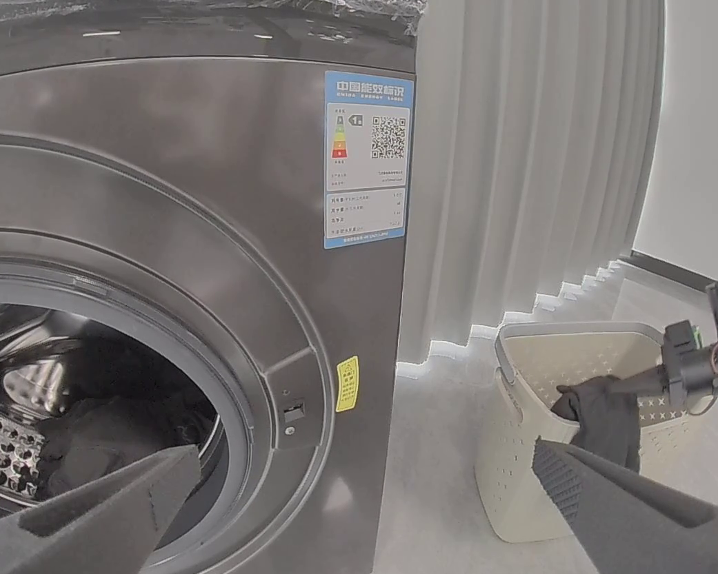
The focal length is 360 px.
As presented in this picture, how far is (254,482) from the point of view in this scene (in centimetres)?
29.3

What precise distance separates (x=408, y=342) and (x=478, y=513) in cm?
49.9

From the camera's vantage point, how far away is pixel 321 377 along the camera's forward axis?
0.28 metres

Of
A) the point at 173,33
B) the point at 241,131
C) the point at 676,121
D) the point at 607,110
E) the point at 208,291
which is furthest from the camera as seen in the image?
the point at 676,121

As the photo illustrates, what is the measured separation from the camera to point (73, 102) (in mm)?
125

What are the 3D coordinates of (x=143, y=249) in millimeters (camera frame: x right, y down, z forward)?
(-118, -20, 178)

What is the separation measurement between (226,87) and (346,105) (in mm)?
70

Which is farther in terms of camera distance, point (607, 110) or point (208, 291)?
point (607, 110)

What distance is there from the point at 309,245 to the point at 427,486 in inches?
26.44

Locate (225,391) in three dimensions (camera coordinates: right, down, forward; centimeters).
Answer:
(-9.2, 7.3, 23.5)

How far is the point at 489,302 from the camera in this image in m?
1.19

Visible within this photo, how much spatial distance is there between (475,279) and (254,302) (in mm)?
894

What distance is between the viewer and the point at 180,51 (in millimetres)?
140

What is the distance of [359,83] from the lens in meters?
0.19

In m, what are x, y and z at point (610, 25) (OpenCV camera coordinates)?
(0.982, -1.007, 1.001)

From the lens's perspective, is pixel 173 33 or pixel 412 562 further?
pixel 412 562

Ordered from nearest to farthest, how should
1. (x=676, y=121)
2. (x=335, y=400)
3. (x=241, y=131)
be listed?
1. (x=241, y=131)
2. (x=335, y=400)
3. (x=676, y=121)

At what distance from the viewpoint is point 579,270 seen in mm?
1511

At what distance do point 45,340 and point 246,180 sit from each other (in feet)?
1.48

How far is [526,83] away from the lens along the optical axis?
0.88m

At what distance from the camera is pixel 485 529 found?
0.59 meters

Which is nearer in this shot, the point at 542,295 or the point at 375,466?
the point at 375,466

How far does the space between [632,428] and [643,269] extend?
6.918ft
